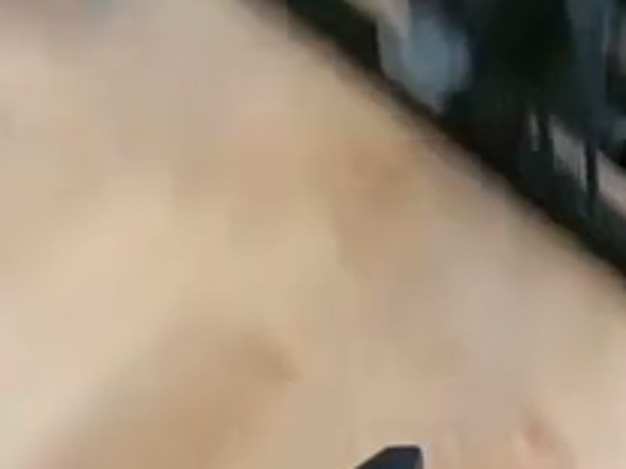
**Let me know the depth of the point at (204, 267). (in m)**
Roughly 0.419 meters.

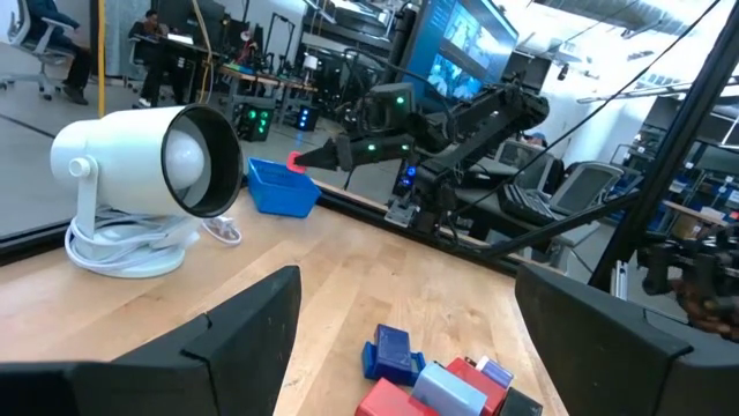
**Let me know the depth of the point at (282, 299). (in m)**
Roughly 0.089 meters.

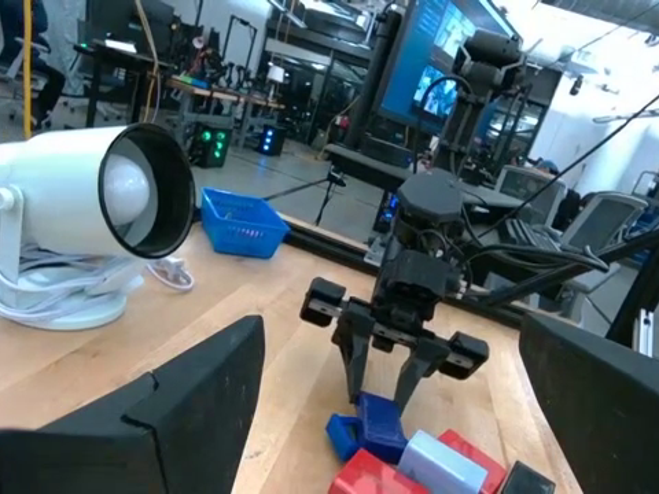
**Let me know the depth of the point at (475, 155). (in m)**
Roughly 0.577 meters.

